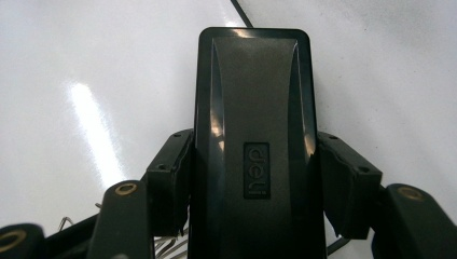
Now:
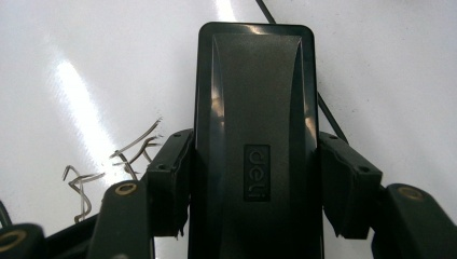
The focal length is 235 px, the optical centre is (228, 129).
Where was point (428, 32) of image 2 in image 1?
[436, 75]
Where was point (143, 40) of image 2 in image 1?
[146, 86]
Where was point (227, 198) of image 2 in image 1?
moved
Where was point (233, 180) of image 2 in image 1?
moved
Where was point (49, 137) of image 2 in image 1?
[48, 186]
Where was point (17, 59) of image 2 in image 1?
[23, 106]
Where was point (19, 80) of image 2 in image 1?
[23, 126]
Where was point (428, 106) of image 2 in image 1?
[440, 153]
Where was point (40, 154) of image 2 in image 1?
[38, 204]
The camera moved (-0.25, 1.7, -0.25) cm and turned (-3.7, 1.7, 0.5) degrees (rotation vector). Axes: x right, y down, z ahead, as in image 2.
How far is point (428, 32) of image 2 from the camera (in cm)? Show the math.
Same point in image 1: (436, 75)
Lens distortion: small
Without the rotation = (436, 75) rotated by (3.7, -1.7, -0.5) degrees = (427, 59)
Parallax in y = 59 − 32 = 27 px
Pixels from centre = 59 − 129 = -70 px
Depth = (focal length × move down − pixels from centre × move ahead) ÷ parallax = (235 × 1.7 − (-70) × (-0.25)) ÷ 27 = (399.5 − 17.5) ÷ 27 = 382 ÷ 27 = 14.1 cm
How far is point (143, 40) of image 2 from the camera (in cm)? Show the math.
Same point in image 1: (146, 86)
Lens distortion: small
Without the rotation = (146, 86) rotated by (3.7, -1.7, -0.5) degrees = (136, 70)
Parallax in y = 70 − 40 = 30 px
Pixels from centre = 70 − 129 = -59 px
Depth = (focal length × move down − pixels from centre × move ahead) ÷ parallax = (235 × 1.7 − (-59) × (-0.25)) ÷ 30 = (399.5 − 14.75) ÷ 30 = 384.75 ÷ 30 = 12.8 cm
